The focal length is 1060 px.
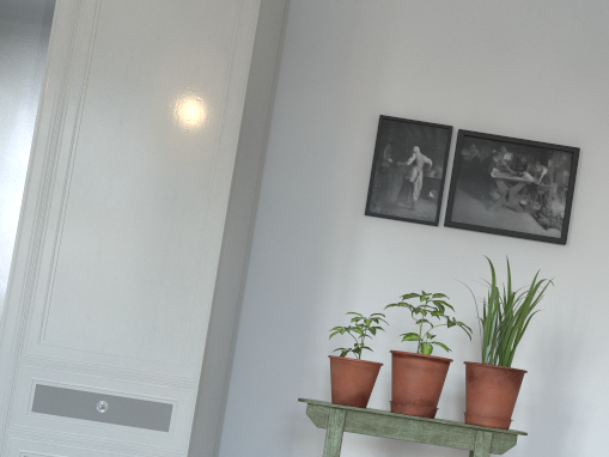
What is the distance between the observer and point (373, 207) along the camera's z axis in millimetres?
3576

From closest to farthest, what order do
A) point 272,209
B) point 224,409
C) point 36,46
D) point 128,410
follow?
point 128,410 < point 224,409 < point 272,209 < point 36,46

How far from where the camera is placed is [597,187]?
11.6 ft

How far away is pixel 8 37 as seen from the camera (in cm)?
597

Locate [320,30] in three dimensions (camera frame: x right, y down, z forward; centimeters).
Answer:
(6, -67, 368)

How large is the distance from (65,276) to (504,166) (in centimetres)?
152

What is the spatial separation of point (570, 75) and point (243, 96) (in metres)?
1.29

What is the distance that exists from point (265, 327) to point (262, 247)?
0.88 feet

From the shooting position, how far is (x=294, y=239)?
11.8ft

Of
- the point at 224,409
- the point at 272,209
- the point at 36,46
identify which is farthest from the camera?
the point at 36,46

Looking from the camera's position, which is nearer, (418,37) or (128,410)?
(128,410)

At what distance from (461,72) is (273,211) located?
2.60 feet

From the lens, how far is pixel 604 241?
352 centimetres

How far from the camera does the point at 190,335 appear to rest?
2814mm

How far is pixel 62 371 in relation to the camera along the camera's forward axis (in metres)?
2.82

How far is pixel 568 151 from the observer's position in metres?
3.54

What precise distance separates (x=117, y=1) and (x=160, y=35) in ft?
0.48

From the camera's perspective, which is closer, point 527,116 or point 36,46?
point 527,116

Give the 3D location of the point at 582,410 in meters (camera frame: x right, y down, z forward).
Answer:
(0.93, 0.61, 3.45)

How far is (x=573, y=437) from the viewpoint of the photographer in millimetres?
3439

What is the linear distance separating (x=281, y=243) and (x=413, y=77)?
0.72 m

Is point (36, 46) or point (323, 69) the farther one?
point (36, 46)

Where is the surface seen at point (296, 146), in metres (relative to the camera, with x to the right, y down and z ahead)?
(-0.03, -0.27, 3.63)
